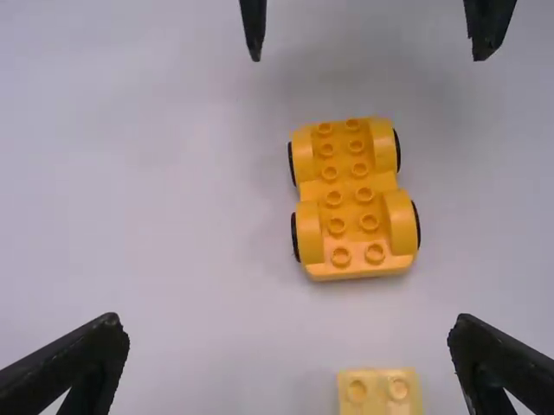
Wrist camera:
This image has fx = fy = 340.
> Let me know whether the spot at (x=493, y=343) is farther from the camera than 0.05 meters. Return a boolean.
true
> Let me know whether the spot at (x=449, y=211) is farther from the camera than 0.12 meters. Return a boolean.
true
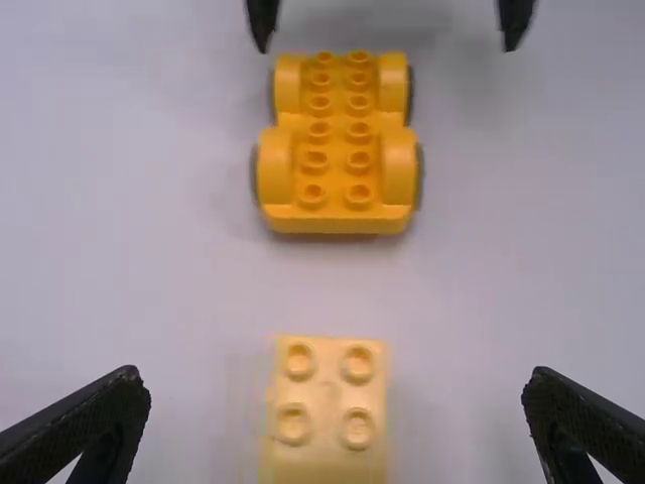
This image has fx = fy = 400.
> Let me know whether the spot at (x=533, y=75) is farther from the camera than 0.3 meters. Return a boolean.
false
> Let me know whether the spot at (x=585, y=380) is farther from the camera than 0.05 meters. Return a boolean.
true
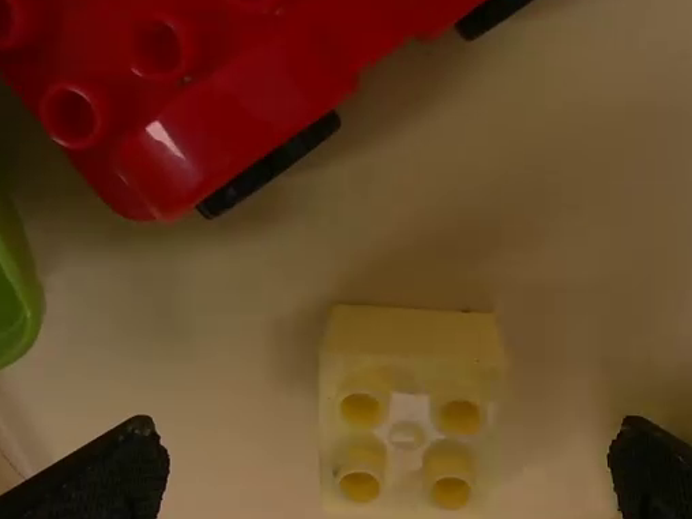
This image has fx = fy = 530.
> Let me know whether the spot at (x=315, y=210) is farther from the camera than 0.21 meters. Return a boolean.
false
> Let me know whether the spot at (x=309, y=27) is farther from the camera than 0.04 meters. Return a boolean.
true
